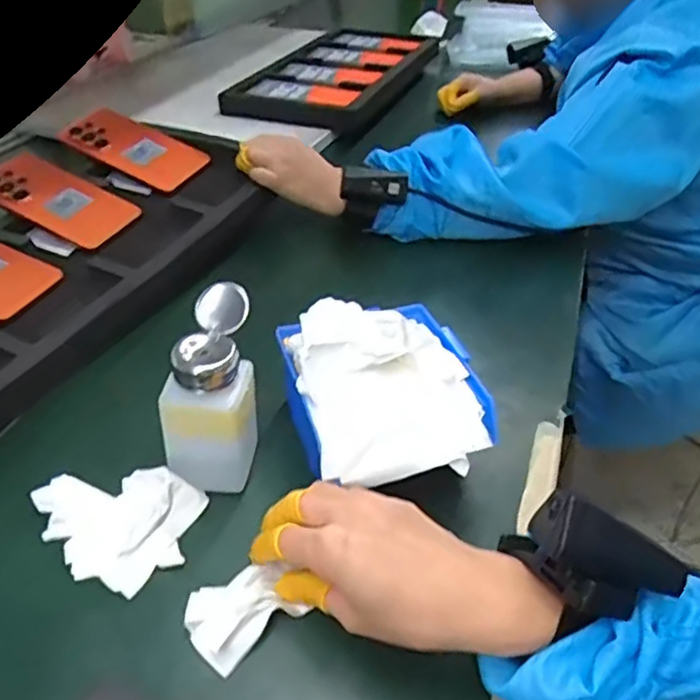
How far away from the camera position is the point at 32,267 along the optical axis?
585 millimetres

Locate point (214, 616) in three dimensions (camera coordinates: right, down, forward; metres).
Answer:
(-0.074, 0.146, 0.351)

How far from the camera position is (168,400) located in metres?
0.388

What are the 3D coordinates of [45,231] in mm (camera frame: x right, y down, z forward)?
(-296, -115, 621)

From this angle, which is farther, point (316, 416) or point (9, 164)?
point (9, 164)

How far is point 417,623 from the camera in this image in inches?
12.21

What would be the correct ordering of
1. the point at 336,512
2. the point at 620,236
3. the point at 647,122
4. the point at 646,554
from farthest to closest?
the point at 620,236, the point at 647,122, the point at 336,512, the point at 646,554

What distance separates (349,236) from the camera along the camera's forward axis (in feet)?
2.278

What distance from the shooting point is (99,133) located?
710 millimetres

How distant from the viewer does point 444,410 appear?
42.2 cm

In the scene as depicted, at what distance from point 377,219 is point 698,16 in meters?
0.380

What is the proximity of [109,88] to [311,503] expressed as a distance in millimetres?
1007

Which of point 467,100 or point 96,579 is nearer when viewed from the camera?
point 96,579

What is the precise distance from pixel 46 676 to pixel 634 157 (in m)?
0.685

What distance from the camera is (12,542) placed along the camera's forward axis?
39.0 cm

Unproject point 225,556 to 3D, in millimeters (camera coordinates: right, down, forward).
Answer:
(-76, 126, 390)

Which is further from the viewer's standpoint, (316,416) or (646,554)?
(316,416)

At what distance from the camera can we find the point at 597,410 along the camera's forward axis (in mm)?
1037

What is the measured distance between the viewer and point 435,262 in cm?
68.3

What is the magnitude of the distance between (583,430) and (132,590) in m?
0.904

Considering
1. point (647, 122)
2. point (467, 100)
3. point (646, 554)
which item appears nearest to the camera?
point (646, 554)

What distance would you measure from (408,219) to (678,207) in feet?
1.206

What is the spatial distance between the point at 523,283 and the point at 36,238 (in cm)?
48.6
